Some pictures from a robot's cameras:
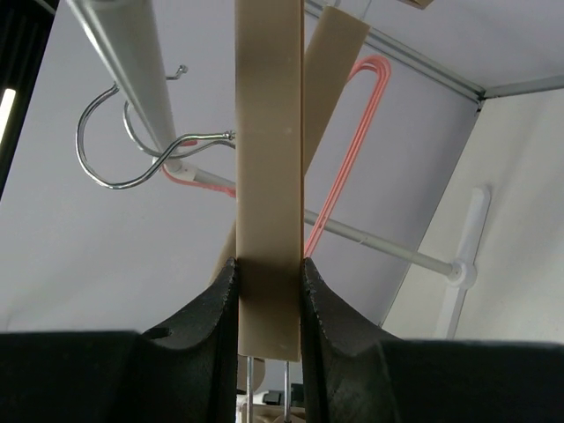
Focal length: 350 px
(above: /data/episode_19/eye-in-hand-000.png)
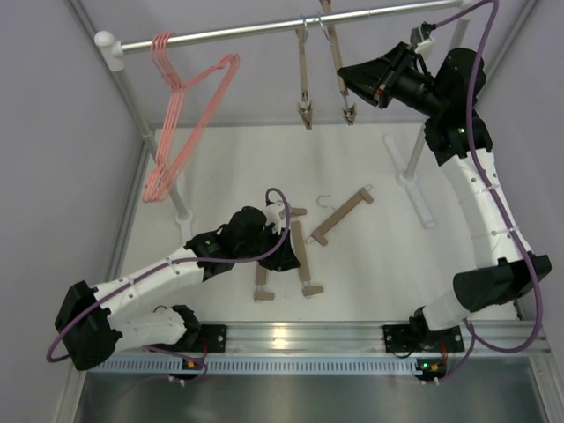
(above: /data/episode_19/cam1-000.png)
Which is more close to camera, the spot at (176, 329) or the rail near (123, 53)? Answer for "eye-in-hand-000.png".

spot at (176, 329)

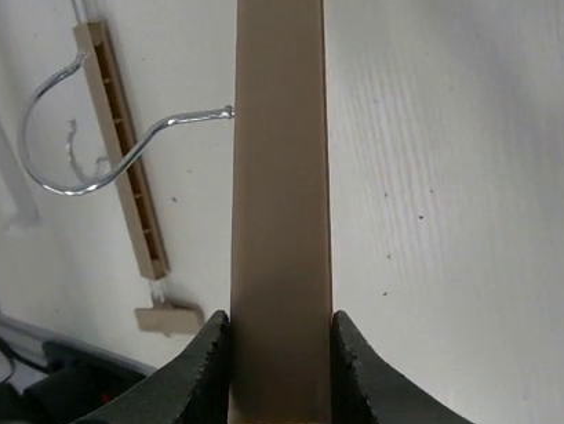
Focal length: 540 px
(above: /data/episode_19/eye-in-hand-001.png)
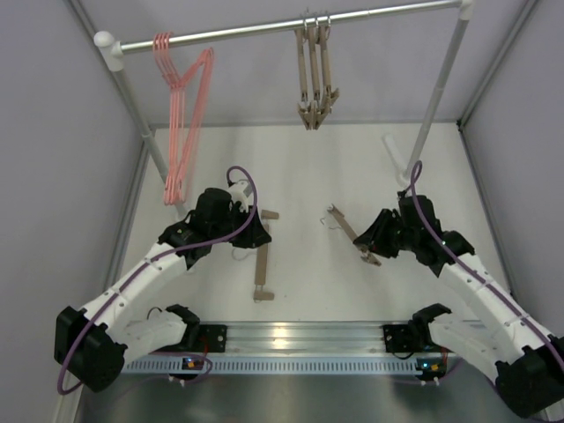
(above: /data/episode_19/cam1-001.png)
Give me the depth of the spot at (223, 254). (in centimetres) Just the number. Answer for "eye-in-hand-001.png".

36.9

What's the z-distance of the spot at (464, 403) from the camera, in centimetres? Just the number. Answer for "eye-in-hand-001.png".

27.6

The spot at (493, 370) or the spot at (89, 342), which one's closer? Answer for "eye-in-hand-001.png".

spot at (493, 370)

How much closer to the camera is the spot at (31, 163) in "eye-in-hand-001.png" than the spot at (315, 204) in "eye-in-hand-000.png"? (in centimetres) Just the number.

33.6

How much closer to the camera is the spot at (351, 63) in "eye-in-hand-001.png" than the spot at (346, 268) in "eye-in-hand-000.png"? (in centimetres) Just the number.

64.5

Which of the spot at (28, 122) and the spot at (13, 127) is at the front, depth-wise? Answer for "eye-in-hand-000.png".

spot at (28, 122)

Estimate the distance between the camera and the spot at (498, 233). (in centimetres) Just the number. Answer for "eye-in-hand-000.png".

65.3

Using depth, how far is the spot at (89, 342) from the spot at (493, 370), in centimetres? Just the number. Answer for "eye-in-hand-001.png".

43.6

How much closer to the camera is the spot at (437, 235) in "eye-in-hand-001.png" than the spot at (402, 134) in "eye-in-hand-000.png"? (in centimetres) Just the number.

59.6

